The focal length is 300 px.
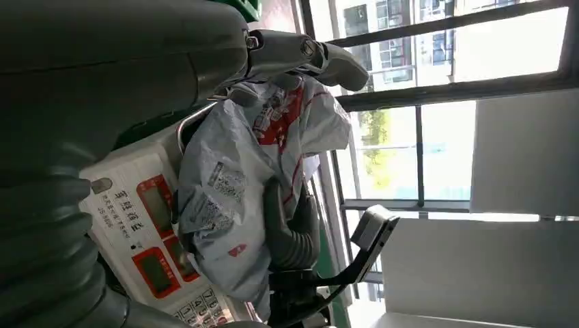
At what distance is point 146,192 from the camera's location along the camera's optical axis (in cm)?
34.6

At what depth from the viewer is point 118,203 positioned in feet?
1.083

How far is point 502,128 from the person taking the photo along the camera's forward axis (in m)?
1.821

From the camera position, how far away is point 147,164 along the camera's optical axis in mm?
343

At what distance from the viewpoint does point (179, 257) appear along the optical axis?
38.5 centimetres

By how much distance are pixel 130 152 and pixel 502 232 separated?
2.584 meters

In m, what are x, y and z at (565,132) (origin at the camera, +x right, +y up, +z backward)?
(1.604, 0.216, -1.741)

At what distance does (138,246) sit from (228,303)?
0.175 meters

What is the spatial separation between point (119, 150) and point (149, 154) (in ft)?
0.111

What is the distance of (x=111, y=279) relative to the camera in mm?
356

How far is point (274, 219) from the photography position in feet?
1.105

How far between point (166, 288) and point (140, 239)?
0.079 m

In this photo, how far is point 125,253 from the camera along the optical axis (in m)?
0.344

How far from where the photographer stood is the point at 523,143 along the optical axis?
182.4 centimetres

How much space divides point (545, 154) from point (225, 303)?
7.109 ft

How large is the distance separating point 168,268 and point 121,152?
0.158 m

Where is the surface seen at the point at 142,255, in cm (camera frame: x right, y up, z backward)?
(-18.8, -10.6, -35.6)

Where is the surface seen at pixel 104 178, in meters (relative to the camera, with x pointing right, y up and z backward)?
(-0.210, -0.011, -0.319)
